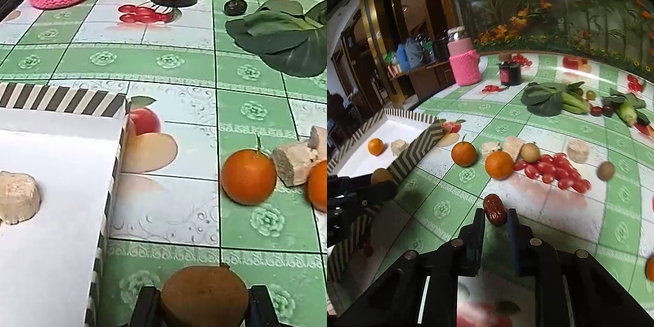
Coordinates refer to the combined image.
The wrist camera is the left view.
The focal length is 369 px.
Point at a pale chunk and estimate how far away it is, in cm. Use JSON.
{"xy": [12, 198], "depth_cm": 17.4}
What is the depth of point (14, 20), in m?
0.332
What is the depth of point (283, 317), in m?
0.174
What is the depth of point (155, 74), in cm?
28.3
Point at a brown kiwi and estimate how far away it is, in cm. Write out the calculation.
Location: (204, 296)
Opposite edges: (161, 304), (248, 302)
Size in pixels = √((248 - 161)² + (304 - 302)²) = 87 px
True size ≈ 2.7 cm
Distance = focal length · true size / size in pixels = 369 · 2.7 / 87 = 11.5 cm
